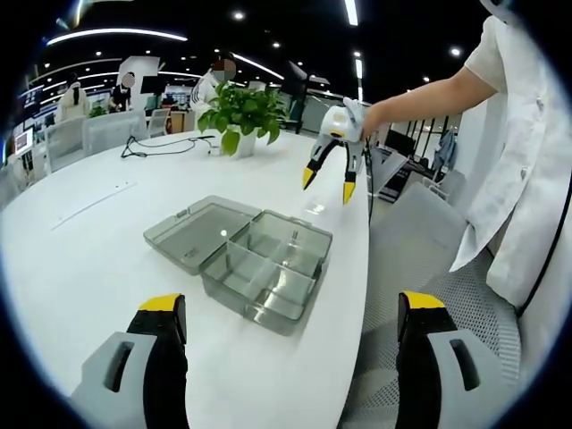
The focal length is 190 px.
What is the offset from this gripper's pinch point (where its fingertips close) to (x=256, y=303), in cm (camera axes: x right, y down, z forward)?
(-3.6, 2.6, 4.5)

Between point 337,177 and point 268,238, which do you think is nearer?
point 268,238

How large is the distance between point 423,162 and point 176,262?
3.60 m

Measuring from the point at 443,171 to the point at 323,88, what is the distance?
13.464 ft

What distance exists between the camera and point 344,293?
0.792ft

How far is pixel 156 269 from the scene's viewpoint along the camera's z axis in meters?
0.20

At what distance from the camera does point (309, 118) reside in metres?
5.01

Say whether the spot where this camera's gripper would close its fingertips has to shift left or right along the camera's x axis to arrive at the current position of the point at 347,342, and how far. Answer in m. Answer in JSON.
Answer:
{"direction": "right", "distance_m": 0.063}

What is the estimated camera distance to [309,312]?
0.21m

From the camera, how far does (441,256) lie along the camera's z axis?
19.4 cm

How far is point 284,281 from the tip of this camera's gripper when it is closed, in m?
0.13

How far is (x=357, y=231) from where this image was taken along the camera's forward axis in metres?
0.39

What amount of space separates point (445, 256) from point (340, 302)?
0.525ft

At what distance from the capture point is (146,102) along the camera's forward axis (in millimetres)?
2189

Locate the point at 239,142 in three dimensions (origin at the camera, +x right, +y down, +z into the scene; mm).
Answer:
(-187, -263, 649)

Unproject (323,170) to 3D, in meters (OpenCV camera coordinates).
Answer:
(0.144, -0.184, 0.782)

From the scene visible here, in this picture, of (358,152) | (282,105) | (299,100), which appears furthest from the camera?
(299,100)

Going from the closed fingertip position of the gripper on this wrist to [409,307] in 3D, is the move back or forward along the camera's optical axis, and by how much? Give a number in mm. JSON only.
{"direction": "back", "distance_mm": 37}

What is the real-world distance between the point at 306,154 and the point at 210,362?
1.01 meters

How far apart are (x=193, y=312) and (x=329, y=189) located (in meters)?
0.51

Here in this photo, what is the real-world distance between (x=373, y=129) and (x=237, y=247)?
0.36 meters

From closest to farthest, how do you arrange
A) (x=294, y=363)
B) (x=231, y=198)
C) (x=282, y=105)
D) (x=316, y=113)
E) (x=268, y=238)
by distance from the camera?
(x=294, y=363), (x=268, y=238), (x=231, y=198), (x=282, y=105), (x=316, y=113)

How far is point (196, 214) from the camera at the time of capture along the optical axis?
291 mm

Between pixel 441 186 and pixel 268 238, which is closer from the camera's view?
pixel 268 238

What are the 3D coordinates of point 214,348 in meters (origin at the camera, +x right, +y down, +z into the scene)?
(-0.076, 0.135, 0.142)

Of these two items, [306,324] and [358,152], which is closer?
[306,324]

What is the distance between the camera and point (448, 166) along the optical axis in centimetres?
192.6
